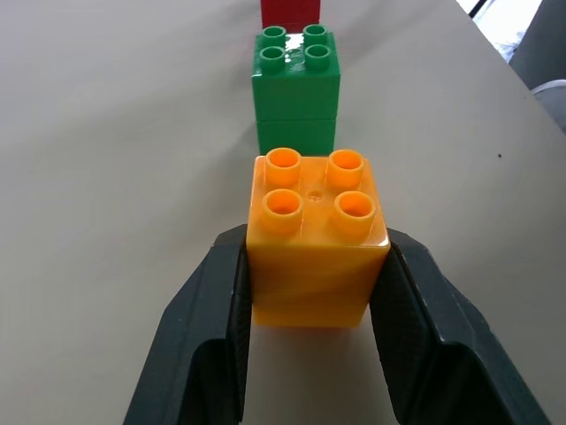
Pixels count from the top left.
Edge to edge, how wide is the green cube near (295, 77)?
A) 20mm B) 14mm C) 46mm D) 30mm
Answer: D) 30mm
